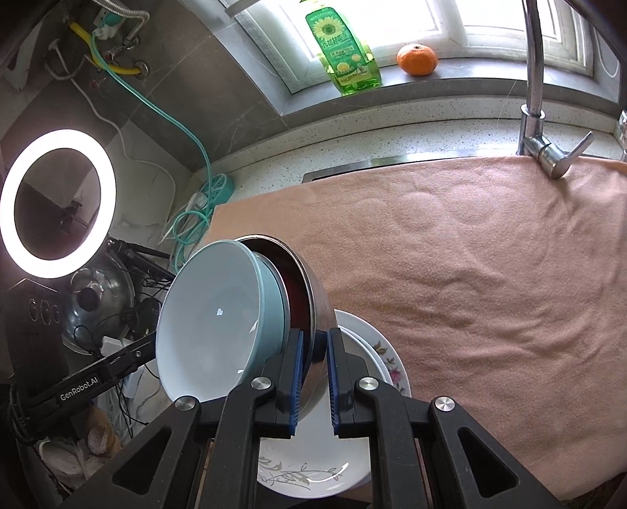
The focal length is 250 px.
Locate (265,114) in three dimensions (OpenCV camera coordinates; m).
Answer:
(-0.102, -0.301, 0.463)

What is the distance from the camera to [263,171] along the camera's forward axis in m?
0.547

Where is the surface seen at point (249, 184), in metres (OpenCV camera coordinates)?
(-0.148, -0.163, 0.547)

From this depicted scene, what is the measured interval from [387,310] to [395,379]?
3.02 inches

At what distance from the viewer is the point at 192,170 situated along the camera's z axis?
2.141ft

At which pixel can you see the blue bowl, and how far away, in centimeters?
(212, 322), 15.9 centimeters

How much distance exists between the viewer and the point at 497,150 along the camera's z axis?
29.5 cm

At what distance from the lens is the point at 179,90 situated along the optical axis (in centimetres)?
39.6

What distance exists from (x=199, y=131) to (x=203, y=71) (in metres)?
0.178

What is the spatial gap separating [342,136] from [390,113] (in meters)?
0.117

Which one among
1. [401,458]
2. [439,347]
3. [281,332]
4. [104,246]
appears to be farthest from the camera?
[104,246]

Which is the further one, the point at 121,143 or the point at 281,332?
the point at 121,143

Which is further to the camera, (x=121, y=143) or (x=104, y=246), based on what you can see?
(x=121, y=143)

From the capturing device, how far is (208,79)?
37.7cm

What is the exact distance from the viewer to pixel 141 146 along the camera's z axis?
501 mm

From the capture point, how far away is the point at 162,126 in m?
0.489

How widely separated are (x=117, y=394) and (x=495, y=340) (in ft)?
2.519

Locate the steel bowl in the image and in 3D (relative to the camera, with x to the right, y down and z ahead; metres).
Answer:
(317, 289), at (0.002, 0.019, 0.130)

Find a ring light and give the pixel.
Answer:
(56, 201)

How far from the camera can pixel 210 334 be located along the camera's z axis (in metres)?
0.156
